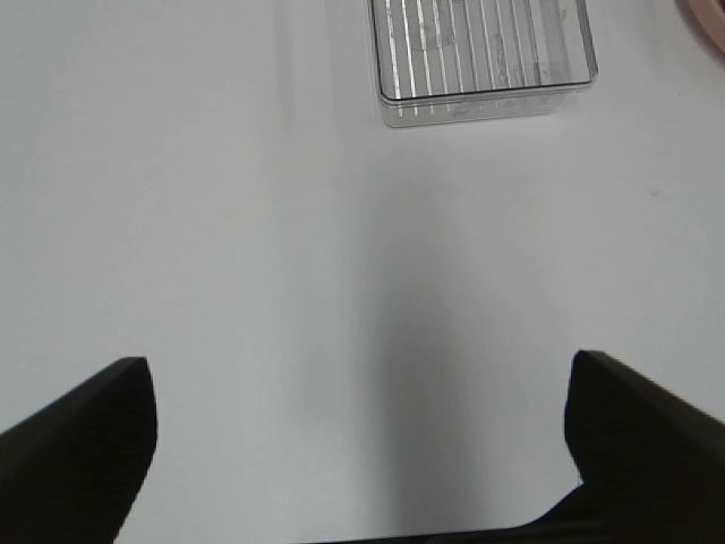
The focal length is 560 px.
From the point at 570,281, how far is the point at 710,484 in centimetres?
29.6

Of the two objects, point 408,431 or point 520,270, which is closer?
point 408,431

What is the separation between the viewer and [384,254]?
1.193ft

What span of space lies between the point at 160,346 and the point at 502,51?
30.6cm

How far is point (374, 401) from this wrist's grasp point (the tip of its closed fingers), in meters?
0.228

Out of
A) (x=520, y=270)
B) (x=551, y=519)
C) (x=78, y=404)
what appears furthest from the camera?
(x=520, y=270)

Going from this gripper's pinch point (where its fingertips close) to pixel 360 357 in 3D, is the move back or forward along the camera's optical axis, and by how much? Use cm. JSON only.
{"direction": "forward", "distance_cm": 22.6}

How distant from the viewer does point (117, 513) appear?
0.103m

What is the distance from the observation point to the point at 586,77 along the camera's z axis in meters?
0.347

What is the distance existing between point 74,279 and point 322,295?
0.158 m

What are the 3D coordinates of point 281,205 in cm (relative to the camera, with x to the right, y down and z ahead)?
(-5.2, -2.8, 37.1)

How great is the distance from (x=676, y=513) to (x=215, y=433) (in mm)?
293

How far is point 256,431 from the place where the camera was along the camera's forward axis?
0.335 metres

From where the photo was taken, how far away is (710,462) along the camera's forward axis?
0.253 ft

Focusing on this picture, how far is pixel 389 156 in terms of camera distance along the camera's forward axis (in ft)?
1.248

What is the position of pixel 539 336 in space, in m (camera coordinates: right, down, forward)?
(0.112, 0.055, 0.351)

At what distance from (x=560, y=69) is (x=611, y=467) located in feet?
1.134

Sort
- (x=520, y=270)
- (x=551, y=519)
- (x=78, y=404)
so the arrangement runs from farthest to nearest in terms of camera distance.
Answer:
(x=520, y=270) > (x=551, y=519) > (x=78, y=404)

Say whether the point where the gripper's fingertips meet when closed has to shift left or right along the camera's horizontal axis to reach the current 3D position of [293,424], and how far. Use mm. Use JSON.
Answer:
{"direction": "left", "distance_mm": 40}

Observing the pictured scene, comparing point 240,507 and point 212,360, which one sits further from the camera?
point 212,360

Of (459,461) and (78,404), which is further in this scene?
(459,461)

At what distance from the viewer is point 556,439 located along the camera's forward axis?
1.099 ft

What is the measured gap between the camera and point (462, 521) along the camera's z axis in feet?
1.059

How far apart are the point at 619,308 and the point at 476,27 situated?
0.218 metres

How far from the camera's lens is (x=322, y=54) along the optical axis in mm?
399

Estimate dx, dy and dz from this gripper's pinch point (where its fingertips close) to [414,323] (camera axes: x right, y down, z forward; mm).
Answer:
(34, 16, 231)

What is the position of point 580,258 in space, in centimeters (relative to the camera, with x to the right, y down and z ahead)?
(14.2, 0.8, 36.3)
